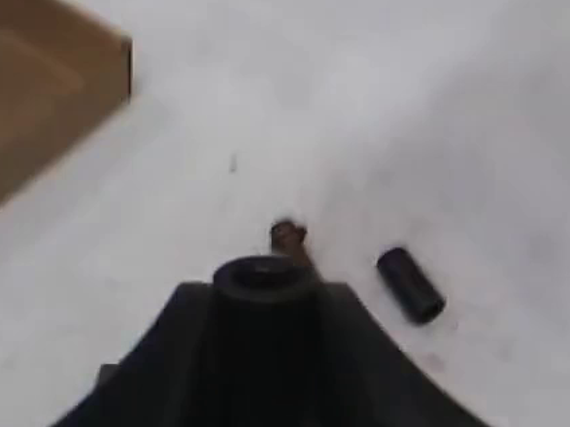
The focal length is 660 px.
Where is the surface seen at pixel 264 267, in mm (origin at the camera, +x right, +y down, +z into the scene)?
(-4, 9, 112)

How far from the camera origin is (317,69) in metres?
0.431

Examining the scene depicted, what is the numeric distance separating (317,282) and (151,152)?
27.1cm

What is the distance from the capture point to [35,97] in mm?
384

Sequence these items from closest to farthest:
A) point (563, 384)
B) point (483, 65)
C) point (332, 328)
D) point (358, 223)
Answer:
point (332, 328)
point (563, 384)
point (358, 223)
point (483, 65)

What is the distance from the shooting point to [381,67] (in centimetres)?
43.7

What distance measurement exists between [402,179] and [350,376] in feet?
0.981

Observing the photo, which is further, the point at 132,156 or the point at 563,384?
the point at 132,156

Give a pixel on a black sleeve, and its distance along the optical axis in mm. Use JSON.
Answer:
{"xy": [258, 382], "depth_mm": 105}

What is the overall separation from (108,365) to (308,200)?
135 millimetres

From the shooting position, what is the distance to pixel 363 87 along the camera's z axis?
42.3cm

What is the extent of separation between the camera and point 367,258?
34.1cm

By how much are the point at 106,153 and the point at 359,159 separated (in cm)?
14.4

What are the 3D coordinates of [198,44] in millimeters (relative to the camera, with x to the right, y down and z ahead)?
(-58, -113, 434)

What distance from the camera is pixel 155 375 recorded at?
0.085 metres

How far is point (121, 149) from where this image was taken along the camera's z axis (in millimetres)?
369

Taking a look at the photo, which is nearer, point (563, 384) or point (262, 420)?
point (262, 420)

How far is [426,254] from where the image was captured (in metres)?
0.347
